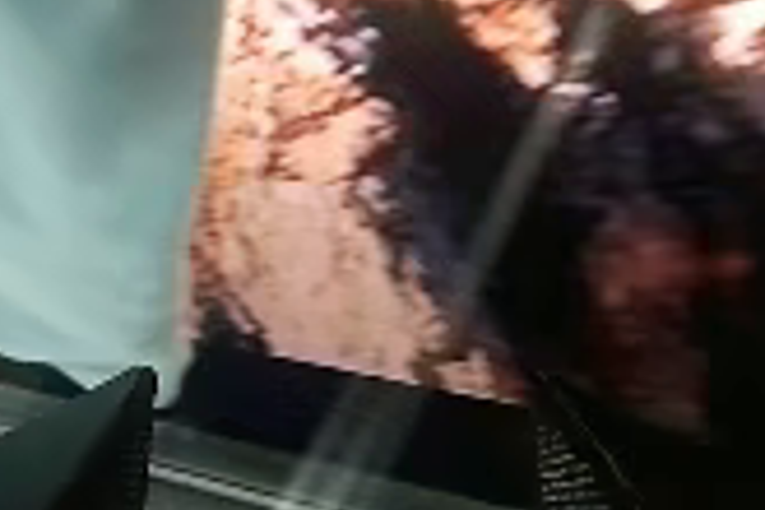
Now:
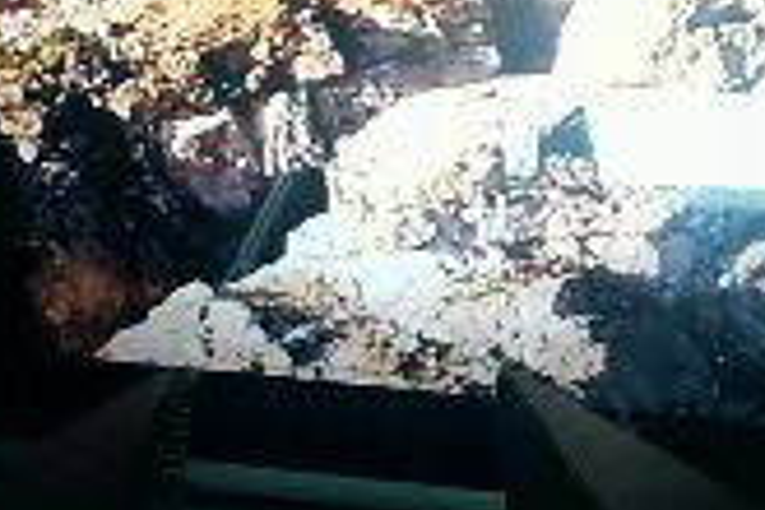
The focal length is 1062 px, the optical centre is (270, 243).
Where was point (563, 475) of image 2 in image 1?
on the gripper
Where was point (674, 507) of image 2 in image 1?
on the gripper
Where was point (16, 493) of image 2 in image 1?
on the gripper
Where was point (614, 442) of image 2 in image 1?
on the gripper
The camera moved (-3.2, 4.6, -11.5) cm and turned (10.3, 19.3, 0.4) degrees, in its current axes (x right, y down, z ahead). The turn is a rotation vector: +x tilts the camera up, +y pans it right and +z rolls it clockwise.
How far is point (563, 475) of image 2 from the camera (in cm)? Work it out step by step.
In image 1: it moves with the camera, so can't triangulate
Depth by eye ≈ 13.8 cm
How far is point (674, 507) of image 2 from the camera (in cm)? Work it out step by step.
In image 1: it moves with the camera, so can't triangulate
Depth by eye ≈ 11.5 cm
